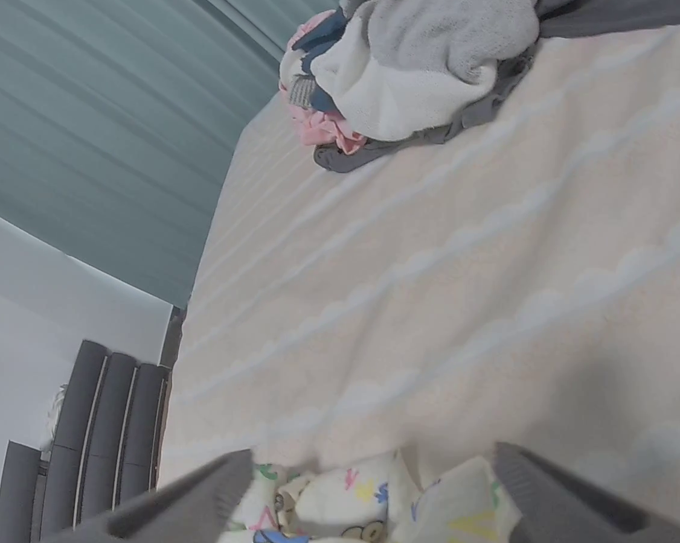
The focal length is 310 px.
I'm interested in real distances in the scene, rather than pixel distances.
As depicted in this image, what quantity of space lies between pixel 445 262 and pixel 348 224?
12.4 cm

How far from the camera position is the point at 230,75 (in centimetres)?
118.8

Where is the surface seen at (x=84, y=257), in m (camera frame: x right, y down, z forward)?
(-1.558, -0.106, 1.618)

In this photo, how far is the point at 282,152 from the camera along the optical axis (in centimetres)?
59.1

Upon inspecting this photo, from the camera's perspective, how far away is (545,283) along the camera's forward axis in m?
0.138

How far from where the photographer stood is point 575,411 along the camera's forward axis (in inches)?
4.04

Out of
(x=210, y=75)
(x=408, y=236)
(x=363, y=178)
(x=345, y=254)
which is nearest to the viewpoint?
(x=408, y=236)

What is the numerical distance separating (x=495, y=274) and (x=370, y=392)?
10.3 centimetres

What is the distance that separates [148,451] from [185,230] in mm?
1239

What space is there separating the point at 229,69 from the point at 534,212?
4.654 ft

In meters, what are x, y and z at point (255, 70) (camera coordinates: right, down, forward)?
(-0.366, -0.844, 1.187)

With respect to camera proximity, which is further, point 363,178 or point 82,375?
point 82,375

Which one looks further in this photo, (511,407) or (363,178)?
(363,178)

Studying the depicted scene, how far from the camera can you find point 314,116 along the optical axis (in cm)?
35.0

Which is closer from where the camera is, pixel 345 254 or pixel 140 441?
pixel 345 254

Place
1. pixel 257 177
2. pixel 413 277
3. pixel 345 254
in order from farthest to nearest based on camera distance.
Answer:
pixel 257 177, pixel 345 254, pixel 413 277

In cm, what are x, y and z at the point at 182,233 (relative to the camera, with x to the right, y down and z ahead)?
(-91.8, -22.6, 173.0)

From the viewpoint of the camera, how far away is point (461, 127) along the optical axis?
246mm

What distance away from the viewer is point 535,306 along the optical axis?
0.137 metres

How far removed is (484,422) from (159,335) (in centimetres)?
218.1

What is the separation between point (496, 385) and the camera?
0.133 metres

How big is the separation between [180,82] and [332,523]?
1564 mm

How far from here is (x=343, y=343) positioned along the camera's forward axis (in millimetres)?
223
